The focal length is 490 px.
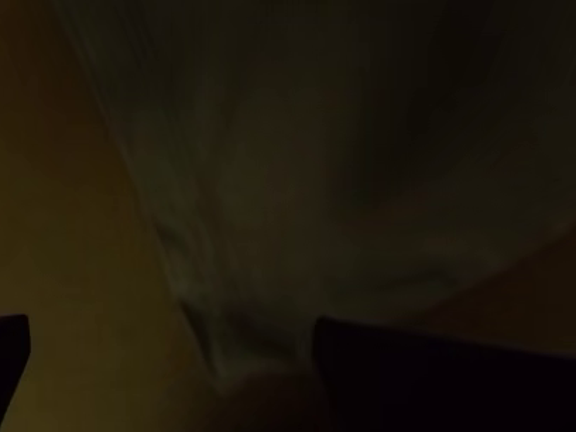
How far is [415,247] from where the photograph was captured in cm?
16.3

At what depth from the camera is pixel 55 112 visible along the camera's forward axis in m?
0.137

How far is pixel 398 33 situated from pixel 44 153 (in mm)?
120

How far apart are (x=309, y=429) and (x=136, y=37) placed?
0.497ft

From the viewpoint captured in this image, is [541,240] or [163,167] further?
[541,240]

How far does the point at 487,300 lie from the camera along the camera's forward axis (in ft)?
0.568

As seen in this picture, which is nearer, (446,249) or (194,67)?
(194,67)

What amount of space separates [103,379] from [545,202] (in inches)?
6.89

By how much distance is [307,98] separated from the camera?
0.147m

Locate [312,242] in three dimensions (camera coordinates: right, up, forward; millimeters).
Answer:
(8, -8, 157)

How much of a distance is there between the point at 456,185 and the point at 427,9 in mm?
59

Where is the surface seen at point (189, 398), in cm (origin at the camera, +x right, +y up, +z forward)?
(-3.3, -6.6, 16.4)

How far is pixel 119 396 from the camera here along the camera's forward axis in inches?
6.32

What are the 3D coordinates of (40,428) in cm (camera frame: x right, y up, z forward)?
(-9.2, -8.5, 15.9)

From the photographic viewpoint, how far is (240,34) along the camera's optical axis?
14.0 centimetres

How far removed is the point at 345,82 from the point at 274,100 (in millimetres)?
23

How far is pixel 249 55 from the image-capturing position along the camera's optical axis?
0.142 metres

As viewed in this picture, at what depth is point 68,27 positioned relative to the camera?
0.132 m

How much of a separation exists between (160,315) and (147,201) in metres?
0.039

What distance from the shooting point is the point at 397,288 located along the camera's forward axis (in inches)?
6.50
